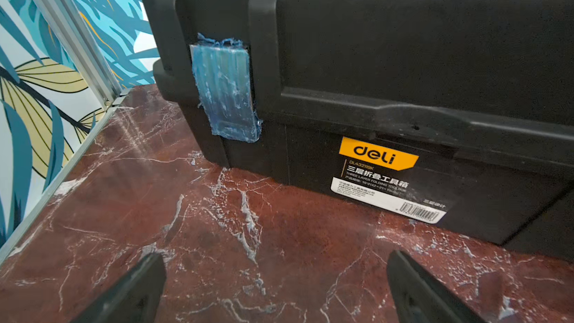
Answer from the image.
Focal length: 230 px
Could you work out how far sideways the hand needs to shift to line up with the black toolbox at pixel (x=427, y=41)? Tell me briefly.
=> Close to 73 millimeters right.
In the gripper's frame of reference, is the black toolbox at pixel (x=427, y=41) up or down from the jaws' axis, and how much? Tell me briefly.
=> Estimate: 72 millimeters up.
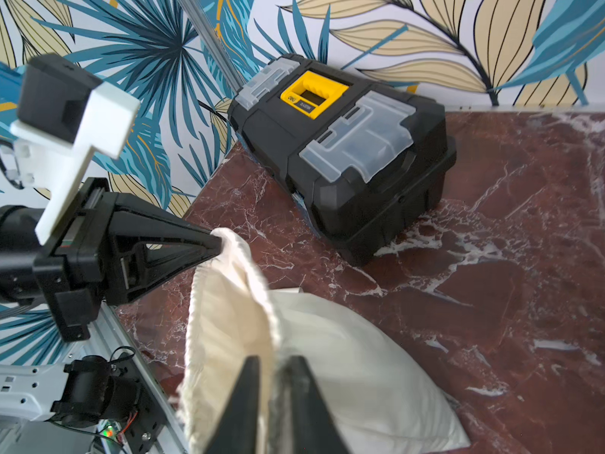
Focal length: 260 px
Could you work out how far sideways the hand needs to shift to line up with the toolbox at pixel (x=351, y=142)? Tell me briefly.
=> Close to 96 millimeters right.
In the gripper's frame of reference, is the toolbox at pixel (x=351, y=142) up or down from the jaws' axis, and how much? Tell me briefly.
=> Estimate: 29 millimeters up.
